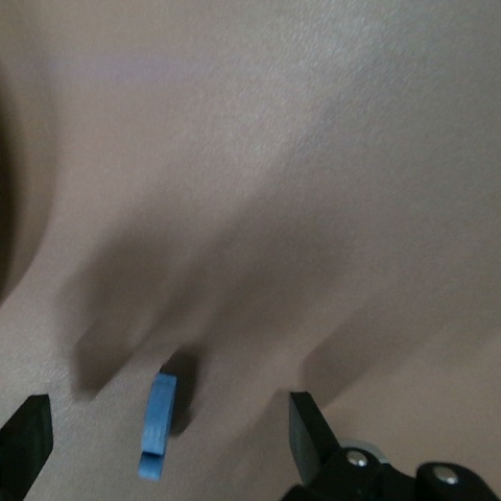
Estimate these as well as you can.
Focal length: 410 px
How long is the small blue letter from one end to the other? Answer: Approximately 0.037 meters.
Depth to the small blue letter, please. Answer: Approximately 0.139 meters.
